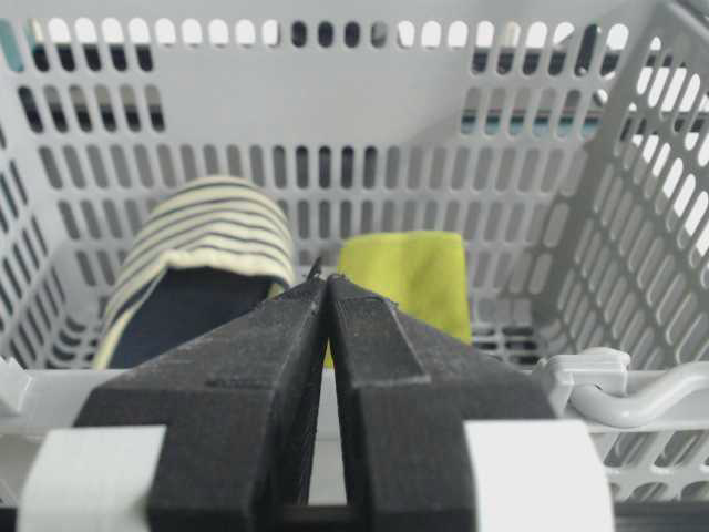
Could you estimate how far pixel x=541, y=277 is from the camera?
56.9 centimeters.
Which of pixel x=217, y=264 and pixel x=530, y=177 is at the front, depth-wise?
Pixel x=217, y=264.
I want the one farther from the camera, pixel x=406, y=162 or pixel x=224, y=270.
Pixel x=406, y=162.
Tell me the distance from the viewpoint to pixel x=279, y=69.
47.2 centimeters.
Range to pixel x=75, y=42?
45.2 centimeters.
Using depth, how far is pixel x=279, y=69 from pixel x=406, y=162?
11.4 centimeters.
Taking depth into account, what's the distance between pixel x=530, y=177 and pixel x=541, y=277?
8.8 centimeters.
